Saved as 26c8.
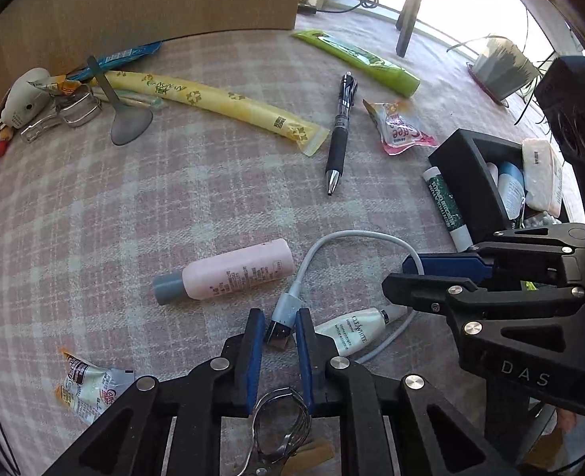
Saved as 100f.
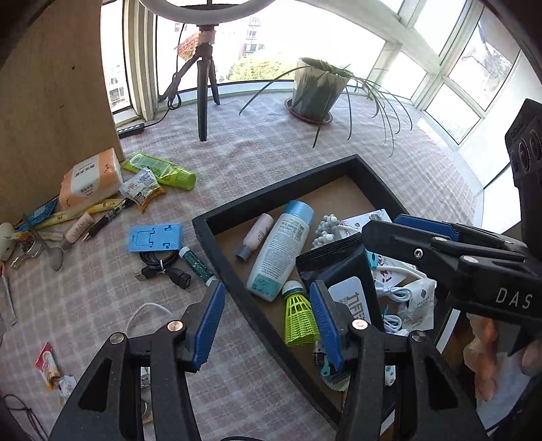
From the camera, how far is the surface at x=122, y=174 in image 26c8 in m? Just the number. 0.131
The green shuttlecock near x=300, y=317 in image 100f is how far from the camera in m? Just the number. 0.200
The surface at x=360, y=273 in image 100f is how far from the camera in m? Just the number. 0.188
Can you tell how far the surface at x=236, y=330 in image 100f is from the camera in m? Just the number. 0.222
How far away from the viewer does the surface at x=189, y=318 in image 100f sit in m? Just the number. 0.083
